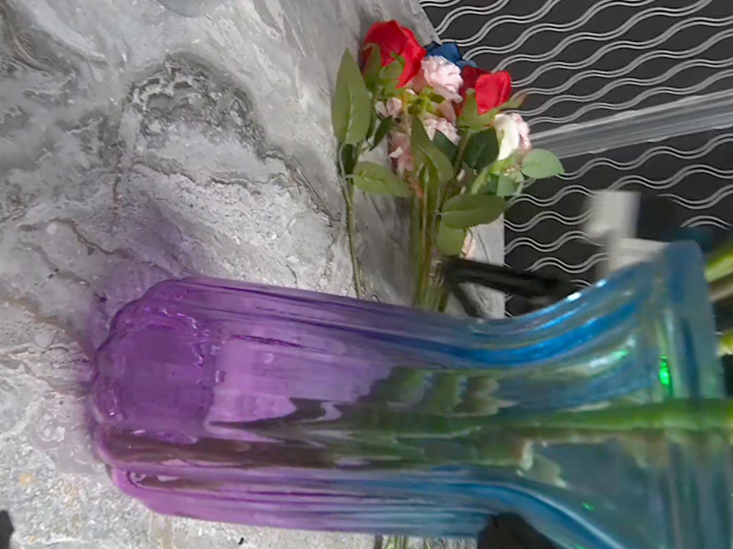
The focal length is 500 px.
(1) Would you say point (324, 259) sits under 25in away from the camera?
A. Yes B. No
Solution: A.
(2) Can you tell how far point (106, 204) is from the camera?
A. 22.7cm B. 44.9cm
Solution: A.
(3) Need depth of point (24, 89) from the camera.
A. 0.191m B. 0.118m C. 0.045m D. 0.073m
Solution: A.
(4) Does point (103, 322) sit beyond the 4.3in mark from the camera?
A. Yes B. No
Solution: A.
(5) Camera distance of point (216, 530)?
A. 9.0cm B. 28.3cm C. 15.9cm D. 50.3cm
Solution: B.
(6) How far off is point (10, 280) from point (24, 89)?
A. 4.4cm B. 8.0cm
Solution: B.
